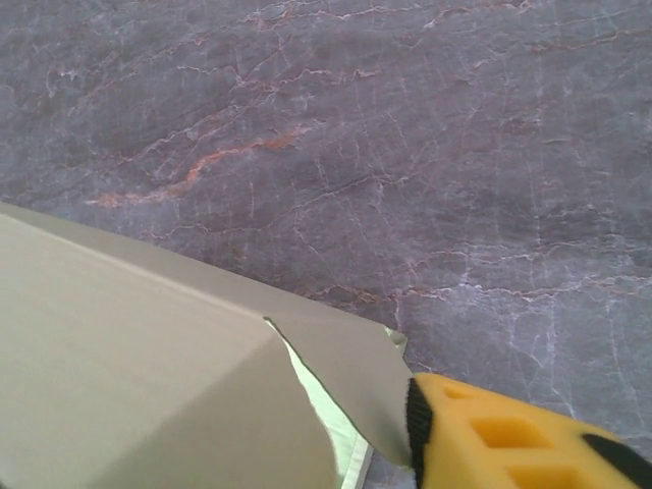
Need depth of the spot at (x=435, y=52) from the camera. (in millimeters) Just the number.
218

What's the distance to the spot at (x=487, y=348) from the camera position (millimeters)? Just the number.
186

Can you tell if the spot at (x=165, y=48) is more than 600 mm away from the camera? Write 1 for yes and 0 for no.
0

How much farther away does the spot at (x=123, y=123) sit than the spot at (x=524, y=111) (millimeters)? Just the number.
97

